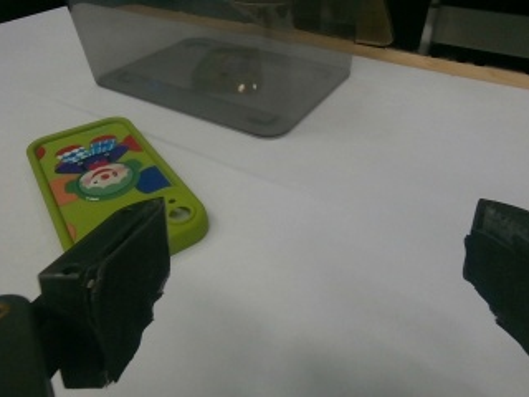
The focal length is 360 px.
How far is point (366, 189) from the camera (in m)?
0.24
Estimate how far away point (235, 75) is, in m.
0.26
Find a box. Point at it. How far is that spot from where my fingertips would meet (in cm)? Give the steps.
Where the fingertips would meet: at (308, 218), depth ≈ 11.2 cm
Box: at (238, 62), depth ≈ 25.3 cm
Ahead = object depth − fingertip depth = 25.3 − 11.2 = 14.1 cm
Right of the fingertips ≈ -3.8 cm
Down from the fingertips ≈ -10.2 cm
Total distance = √(ahead² + right² + down²) = √(14.1² + (-3.8)² + (-10.2)²) = 17.8 cm
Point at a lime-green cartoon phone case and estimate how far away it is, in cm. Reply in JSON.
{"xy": [101, 171], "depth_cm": 23.9}
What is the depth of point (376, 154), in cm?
27.1
